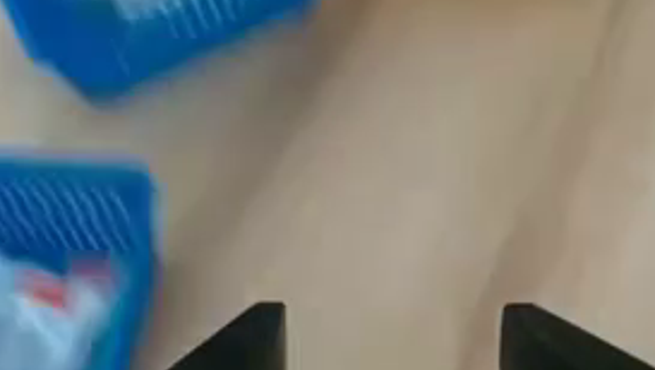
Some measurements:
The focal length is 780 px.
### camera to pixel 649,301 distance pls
32 cm.

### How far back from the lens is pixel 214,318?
33 cm.

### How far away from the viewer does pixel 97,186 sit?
30 cm.

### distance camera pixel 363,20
39 cm.

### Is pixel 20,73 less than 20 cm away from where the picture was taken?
No.

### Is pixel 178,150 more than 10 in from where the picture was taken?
Yes.

